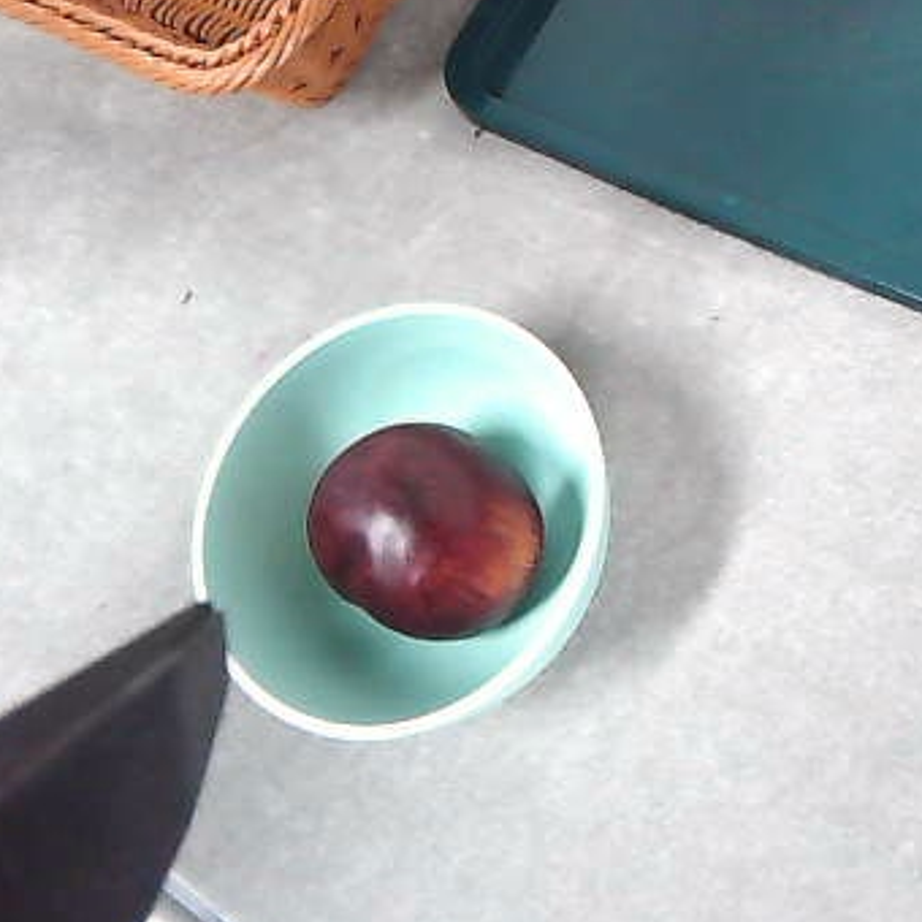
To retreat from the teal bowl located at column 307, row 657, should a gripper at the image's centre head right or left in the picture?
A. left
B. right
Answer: B
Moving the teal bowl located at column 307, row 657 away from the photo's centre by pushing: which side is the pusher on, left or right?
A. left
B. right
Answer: B
